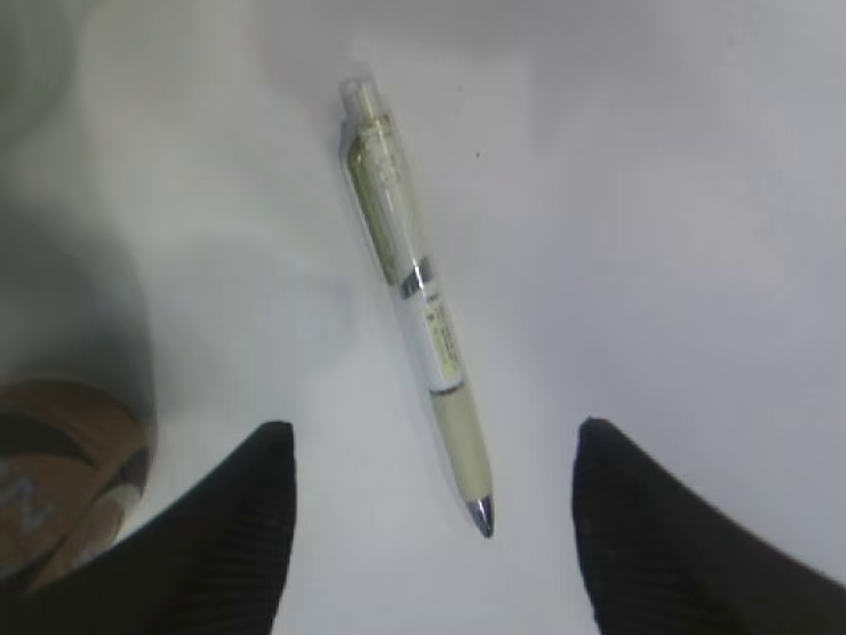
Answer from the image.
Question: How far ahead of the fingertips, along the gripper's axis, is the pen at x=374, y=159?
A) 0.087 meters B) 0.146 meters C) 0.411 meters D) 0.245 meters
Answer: A

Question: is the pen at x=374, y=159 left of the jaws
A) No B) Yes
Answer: B

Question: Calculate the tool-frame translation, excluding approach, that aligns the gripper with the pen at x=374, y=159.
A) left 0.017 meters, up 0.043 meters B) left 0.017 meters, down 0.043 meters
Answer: A

